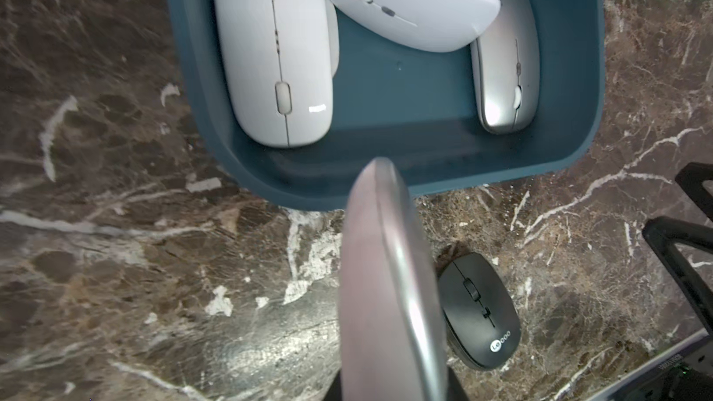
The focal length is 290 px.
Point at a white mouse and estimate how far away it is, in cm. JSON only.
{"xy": [274, 12], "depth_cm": 15.3}
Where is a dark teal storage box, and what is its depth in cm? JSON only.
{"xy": [406, 115], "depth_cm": 21.6}
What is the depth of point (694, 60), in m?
0.34
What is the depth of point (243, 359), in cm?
19.1
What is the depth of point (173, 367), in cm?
17.7
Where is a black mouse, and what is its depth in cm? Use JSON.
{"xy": [482, 318], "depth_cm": 22.5}
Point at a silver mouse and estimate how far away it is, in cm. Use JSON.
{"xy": [505, 50], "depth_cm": 21.3}
